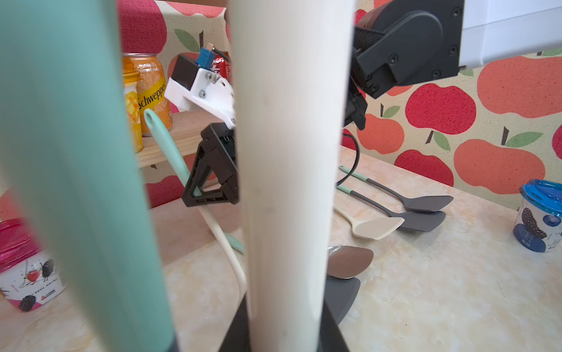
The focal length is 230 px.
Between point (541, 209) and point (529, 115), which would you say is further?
point (529, 115)

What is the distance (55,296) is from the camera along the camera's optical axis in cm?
38.5

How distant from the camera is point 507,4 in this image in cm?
14.3

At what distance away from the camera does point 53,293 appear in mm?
379

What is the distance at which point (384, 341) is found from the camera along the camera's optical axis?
0.33 metres

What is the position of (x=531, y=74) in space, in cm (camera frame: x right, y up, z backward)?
(57.8, 21.8, -51.6)

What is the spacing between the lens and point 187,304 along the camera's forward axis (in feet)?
1.24

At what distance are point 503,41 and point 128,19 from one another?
0.59 m

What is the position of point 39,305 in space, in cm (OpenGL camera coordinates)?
(-36.7, -18.3, -36.9)

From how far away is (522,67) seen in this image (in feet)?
1.71

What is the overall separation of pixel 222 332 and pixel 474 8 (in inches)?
16.64

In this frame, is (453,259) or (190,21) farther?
(190,21)

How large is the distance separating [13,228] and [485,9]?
60.0 centimetres

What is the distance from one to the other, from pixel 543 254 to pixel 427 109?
16.45 inches

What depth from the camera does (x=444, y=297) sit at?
38.5 centimetres

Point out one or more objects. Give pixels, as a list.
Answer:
- spatula (170, 147)

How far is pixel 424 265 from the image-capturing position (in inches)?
17.20

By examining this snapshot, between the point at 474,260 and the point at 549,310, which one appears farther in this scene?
the point at 474,260
